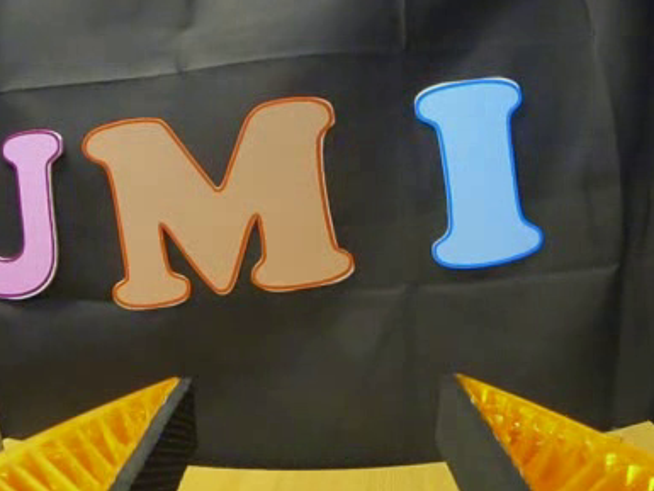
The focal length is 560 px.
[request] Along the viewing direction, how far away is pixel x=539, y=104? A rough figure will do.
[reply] 71cm or so.
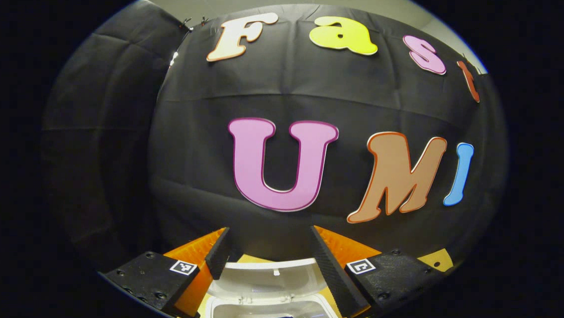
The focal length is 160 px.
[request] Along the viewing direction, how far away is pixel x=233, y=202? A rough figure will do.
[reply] 48cm or so.
